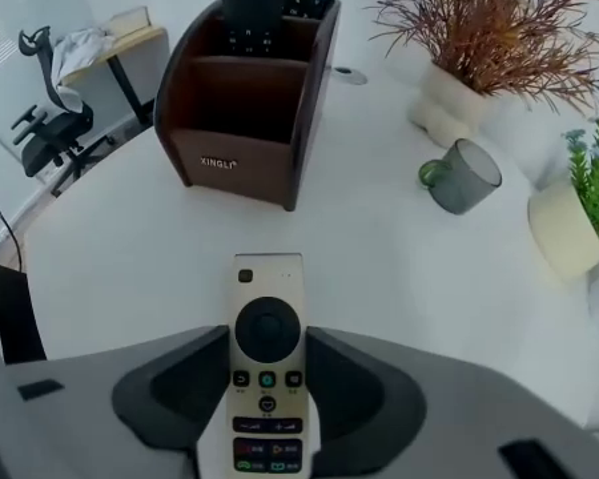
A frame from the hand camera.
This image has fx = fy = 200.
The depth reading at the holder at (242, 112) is 14 cm.
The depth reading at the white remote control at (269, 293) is 12 cm.
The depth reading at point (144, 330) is 11 cm.
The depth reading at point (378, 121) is 23 cm.
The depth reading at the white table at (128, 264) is 13 cm.
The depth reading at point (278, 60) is 10 cm.
